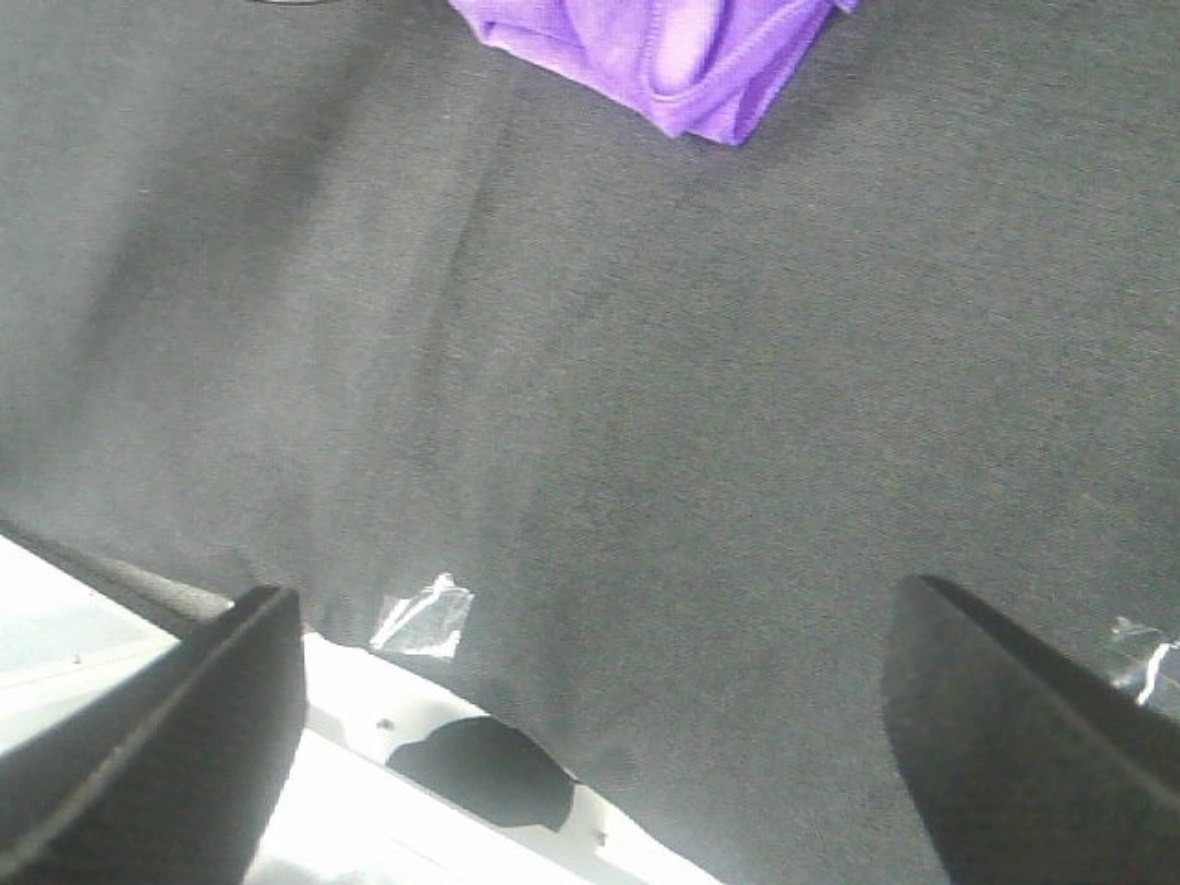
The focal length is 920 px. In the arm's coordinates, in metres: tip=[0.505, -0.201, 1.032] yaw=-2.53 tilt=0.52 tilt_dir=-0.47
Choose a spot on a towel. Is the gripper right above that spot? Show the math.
Towel: at (646, 47)
Where the gripper would land: (747, 544)
Gap right in the picture ≈ -0.037 m
Gap up in the picture ≈ 0.205 m
Picture right, in the arm's axes = (cos(yaw), sin(yaw)) = (cos(-2.53), sin(-2.53)) = (-0.819, -0.574)
Picture up, in the arm's axes = (-sin(yaw), cos(yaw)) = (0.574, -0.819)
Move = gap right * picture right + gap up * picture up = -0.037 * (-0.819, -0.574) + 0.205 * (0.574, -0.819) = (0.148, -0.147) m
New position = tip + move = (0.505, -0.201) + (0.148, -0.147) = (0.653, -0.348) m
Distance to move = sqrt(0.148^2 + (-0.147)^2) = 0.209 m
Lined up (within 0.02 m)? 0.209 >= 0.02, so no
